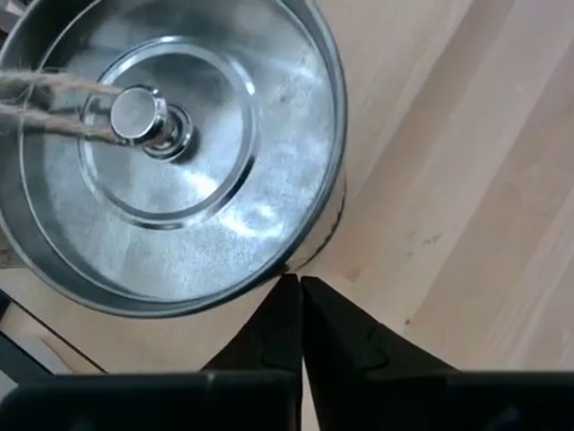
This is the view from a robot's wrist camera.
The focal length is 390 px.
**distance from camera to the spot at 463,242?
Options: 28.6cm | 9.6cm | 16.5cm | 5.5cm**
28.6cm

**Tell me: the spot at 46,55 or the spot at 109,325, which is nearer the camera?
Options: the spot at 46,55 | the spot at 109,325**
the spot at 46,55

**The spot at 50,178 and the spot at 46,55: distance?
Options: 4.9cm | 3.4cm**
3.4cm

**Determine the distance from the spot at 463,242 to the spot at 380,223.
Options: 5.9cm | 3.5cm**
5.9cm

**Judging by depth only, is the spot at 362,201 nearer to the viewer than the spot at 50,178?
Options: No | Yes**
No

**Give the depth of the spot at 380,223 relative to the camera.
Options: 11.2cm | 29.5cm | 18.2cm**
29.5cm

**Give an estimate of the distance between the spot at 109,325 and the spot at 152,238.
Options: 2.2cm | 8.7cm | 4.4cm**
8.7cm

**How far away from the viewer does the spot at 152,238 sit?
Options: 19.7cm | 39.2cm | 78.1cm | 9.9cm**
9.9cm

